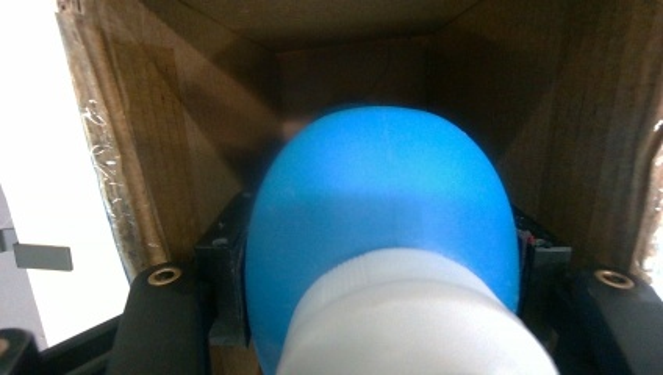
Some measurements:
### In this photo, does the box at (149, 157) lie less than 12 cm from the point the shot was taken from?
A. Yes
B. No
A

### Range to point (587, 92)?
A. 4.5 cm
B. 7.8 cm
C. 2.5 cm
B

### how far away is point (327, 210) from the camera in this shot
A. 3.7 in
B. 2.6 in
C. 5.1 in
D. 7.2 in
B

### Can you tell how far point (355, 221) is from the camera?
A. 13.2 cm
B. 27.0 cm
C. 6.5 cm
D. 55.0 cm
C

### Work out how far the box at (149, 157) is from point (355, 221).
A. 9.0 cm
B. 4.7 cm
B

